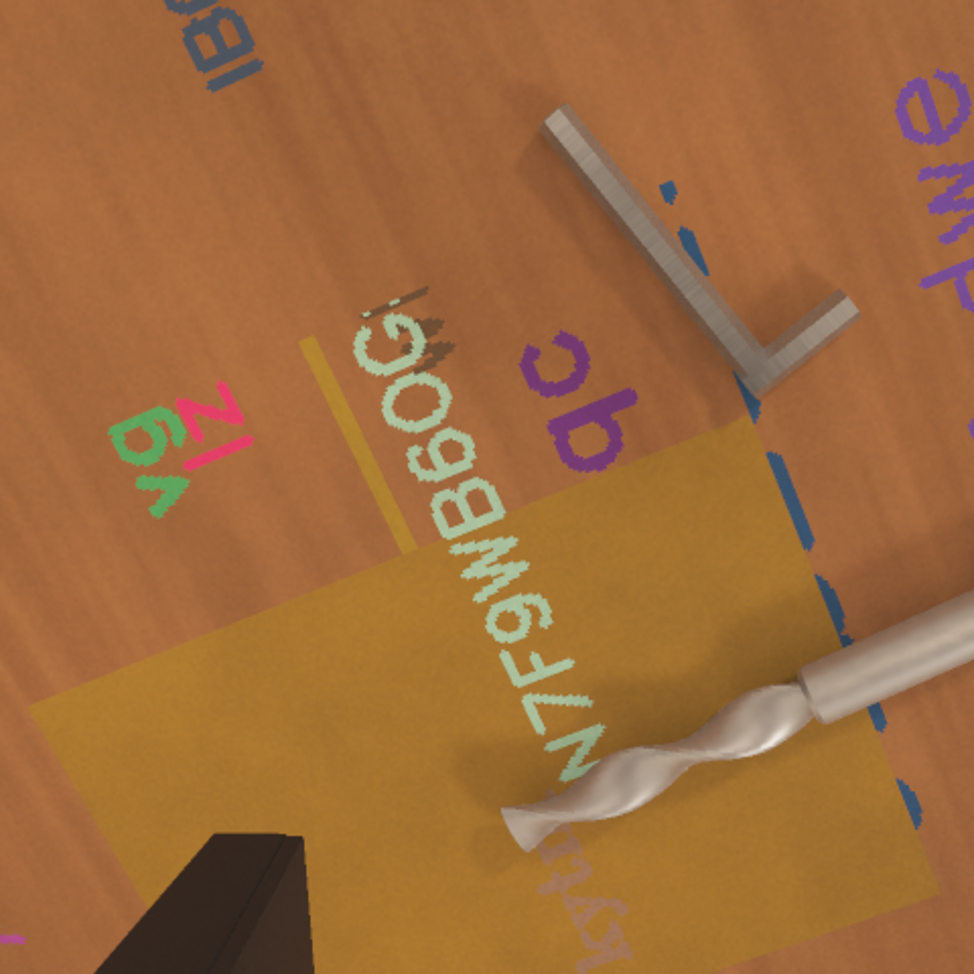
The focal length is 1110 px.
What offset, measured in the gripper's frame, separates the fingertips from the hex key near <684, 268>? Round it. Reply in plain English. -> Roughly 0.01 m to the left, 0.06 m up and 0.04 m forward.
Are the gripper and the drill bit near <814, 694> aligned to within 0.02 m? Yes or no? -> Yes
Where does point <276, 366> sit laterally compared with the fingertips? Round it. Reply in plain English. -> Something like 0.06 m to the left.
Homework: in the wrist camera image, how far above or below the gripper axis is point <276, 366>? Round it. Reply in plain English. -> It's 0.05 m up.
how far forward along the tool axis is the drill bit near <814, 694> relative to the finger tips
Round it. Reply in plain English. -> 0.04 m from the fingertips.
